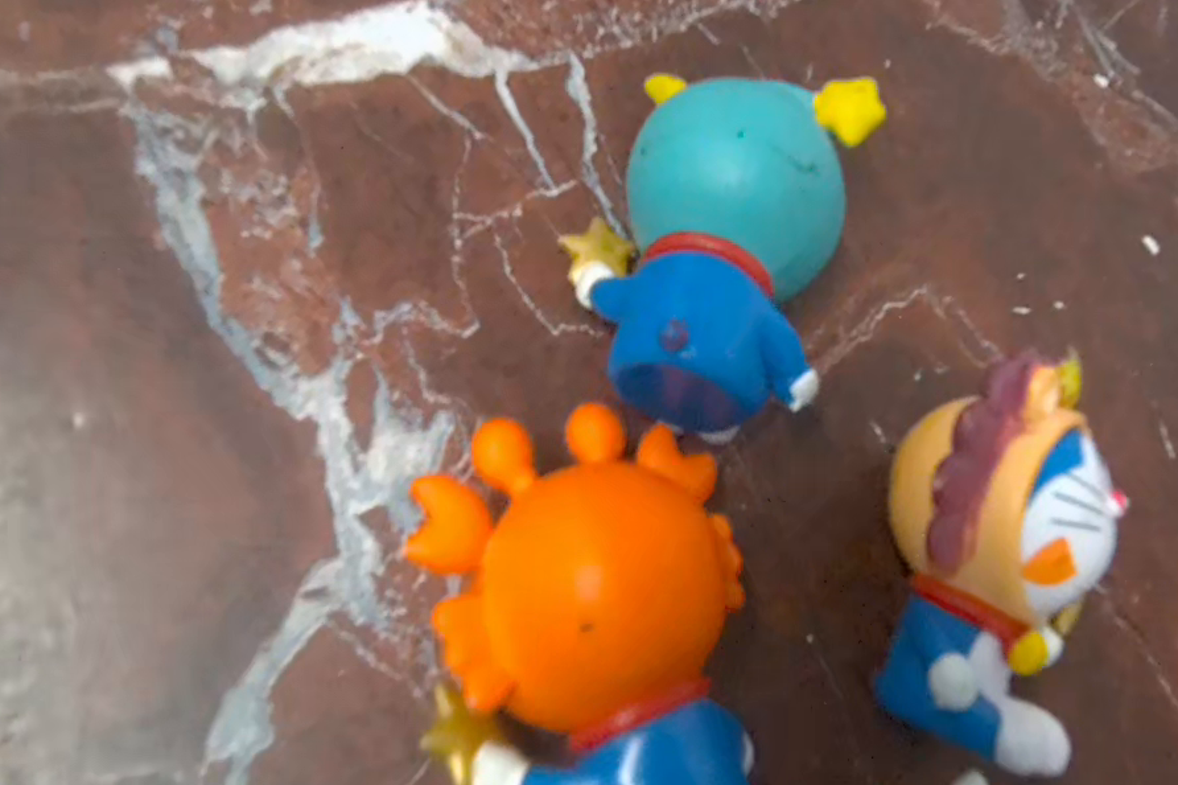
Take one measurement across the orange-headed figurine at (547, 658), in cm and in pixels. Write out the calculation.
Real span ~ 2.9 cm
Opposite edges: (449, 668), (716, 641)
Apparent span = sqrt((716 - 449)**2 + (668 - 641)**2) = 268 px
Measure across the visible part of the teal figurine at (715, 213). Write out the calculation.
Real span ~ 4.2 cm
Opposite edges: (663, 422), (749, 79)
Apparent span = sqrt((749 - 663)**2 + (422 - 79)**2) = 354 px
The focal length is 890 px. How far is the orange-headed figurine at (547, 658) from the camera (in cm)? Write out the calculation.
Distance from the camera = focal length * real span / apparent span = 890 * 2.9 / 268 = 9.6 cm
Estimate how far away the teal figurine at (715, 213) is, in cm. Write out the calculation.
Distance from the camera = focal length * real span / apparent span = 890 * 4.2 / 354 = 10.6 cm
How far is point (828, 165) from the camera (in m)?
0.115
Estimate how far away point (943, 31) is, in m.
0.159
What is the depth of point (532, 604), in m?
0.092
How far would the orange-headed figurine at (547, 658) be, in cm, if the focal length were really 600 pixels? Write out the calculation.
Distance from the camera = focal length * real span / apparent span = 600 * 2.9 / 268 = 6.5 cm
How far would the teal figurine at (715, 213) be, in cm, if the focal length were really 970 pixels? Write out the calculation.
Distance from the camera = focal length * real span / apparent span = 970 * 4.2 / 354 = 11.5 cm
